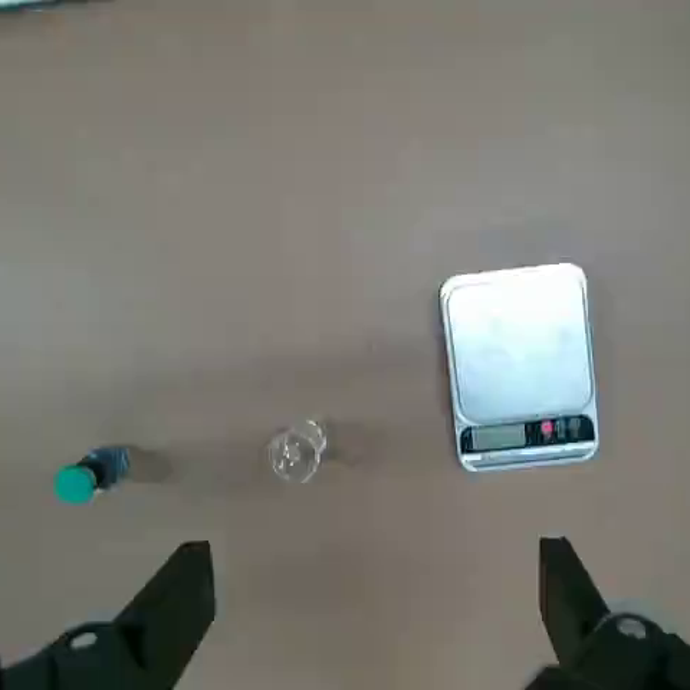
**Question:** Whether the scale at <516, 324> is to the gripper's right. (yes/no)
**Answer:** Yes

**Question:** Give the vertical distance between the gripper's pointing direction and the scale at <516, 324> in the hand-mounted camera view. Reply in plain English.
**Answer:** 3.2 centimeters up.

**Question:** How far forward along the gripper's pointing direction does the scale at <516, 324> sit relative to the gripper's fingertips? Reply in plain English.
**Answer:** Approximately 40.1 centimeters.

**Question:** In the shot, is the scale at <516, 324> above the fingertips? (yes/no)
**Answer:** Yes.

